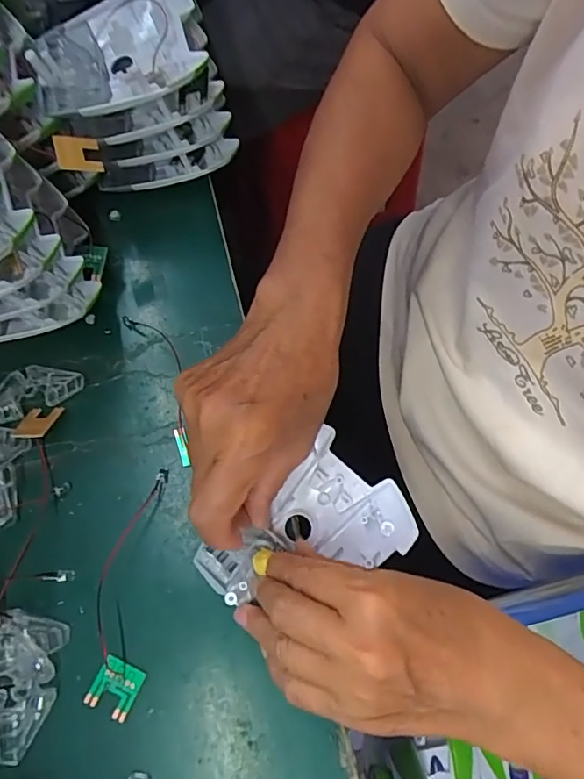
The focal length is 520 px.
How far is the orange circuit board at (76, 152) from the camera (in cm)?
32.3
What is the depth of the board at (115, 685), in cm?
28.3
